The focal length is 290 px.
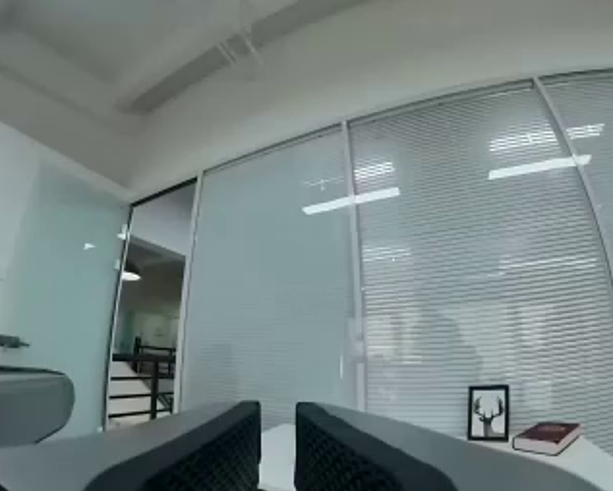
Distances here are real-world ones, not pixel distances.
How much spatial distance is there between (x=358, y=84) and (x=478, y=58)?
0.72 m

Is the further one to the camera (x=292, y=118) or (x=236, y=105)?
(x=236, y=105)

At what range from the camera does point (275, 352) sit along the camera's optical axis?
1409 millimetres

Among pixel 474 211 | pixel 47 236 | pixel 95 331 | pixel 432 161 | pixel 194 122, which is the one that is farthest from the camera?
pixel 194 122

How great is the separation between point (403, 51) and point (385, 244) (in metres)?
1.28

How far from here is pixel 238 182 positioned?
189.2 cm

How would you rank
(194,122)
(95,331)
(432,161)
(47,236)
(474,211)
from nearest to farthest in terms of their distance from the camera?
1. (474,211)
2. (432,161)
3. (47,236)
4. (95,331)
5. (194,122)

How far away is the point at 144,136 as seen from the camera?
107.99 inches

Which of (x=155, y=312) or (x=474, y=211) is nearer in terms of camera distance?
(x=474, y=211)

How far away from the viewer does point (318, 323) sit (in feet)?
4.50

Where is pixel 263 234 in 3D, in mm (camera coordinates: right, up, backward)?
(-244, 63, -1669)

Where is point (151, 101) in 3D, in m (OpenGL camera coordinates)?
(-1.633, 1.586, -2.749)

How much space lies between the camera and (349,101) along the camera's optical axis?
170.2cm

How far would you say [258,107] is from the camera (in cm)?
204.7

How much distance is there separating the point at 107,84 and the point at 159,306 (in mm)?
2381

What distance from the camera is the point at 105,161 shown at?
2.40 meters

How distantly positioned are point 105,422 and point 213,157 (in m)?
2.34

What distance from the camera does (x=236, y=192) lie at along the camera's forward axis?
1.87m

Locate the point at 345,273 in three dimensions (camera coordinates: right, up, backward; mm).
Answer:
(187, -133, -1398)

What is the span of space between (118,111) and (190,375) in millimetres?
2734

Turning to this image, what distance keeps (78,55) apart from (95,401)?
10.386 ft

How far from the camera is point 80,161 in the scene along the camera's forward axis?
7.095 ft
